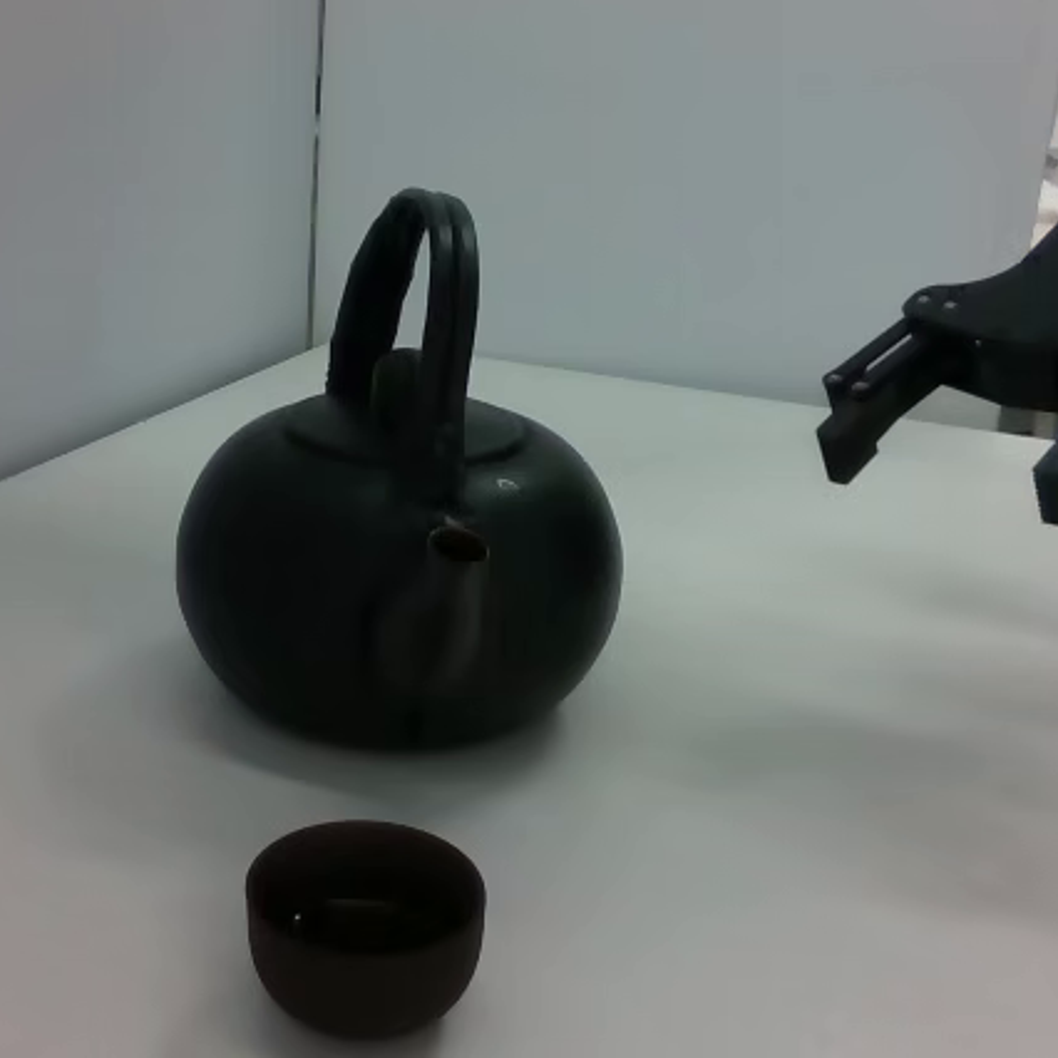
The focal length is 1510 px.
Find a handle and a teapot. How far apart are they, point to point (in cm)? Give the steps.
Handle: pixel (420, 214), depth ~ 42.4 cm
Teapot: pixel (398, 550), depth ~ 39.6 cm
Gap in the image plane ~ 9.3 cm
Depth gap = 42.4 - 39.6 = 2.8 cm
Straight-line distance = sqrt(gap in the image plane**2 + depth gap**2) = sqrt(9.3**2 + 2.8**2) = 9.7 cm
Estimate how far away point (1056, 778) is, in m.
0.437
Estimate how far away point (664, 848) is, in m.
0.393
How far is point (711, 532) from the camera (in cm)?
63.0
